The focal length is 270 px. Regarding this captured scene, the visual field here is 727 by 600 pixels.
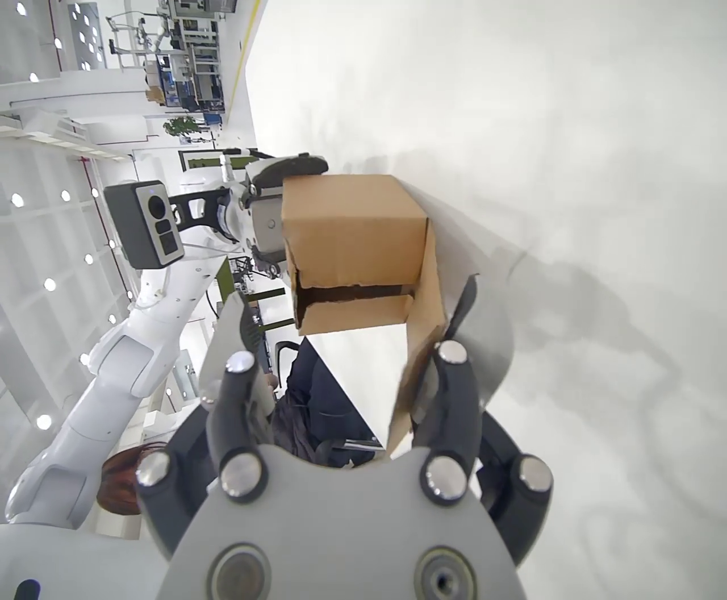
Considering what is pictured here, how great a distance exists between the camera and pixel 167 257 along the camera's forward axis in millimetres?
226

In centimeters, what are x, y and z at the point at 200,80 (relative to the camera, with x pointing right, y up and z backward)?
(-228.2, 299.9, -385.2)

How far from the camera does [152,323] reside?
38.5 cm

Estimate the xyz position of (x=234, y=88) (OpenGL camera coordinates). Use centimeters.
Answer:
(-144.2, 233.5, -317.0)

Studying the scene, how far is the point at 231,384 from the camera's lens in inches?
3.05

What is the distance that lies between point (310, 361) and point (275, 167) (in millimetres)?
692

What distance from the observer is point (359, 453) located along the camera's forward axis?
31.08 inches

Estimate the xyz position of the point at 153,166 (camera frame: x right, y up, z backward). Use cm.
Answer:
(-415.8, 237.2, -539.8)

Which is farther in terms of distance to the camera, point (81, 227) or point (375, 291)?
point (81, 227)

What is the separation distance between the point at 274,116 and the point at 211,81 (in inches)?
186.88

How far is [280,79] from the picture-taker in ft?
1.237

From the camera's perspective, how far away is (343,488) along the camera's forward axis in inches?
2.01

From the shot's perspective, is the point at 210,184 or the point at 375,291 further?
the point at 210,184

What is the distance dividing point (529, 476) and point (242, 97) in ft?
12.508

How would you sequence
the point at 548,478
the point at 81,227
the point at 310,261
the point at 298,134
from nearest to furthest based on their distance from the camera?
1. the point at 548,478
2. the point at 310,261
3. the point at 298,134
4. the point at 81,227

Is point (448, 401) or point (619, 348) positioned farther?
point (619, 348)

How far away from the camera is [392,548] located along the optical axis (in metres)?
0.043

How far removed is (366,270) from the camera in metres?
0.159

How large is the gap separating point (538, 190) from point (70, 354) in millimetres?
6498

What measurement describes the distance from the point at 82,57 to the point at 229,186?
683.6cm

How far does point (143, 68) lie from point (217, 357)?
590.5 cm

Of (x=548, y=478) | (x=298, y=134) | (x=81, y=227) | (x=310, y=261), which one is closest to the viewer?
(x=548, y=478)

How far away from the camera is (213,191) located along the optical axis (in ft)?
0.956
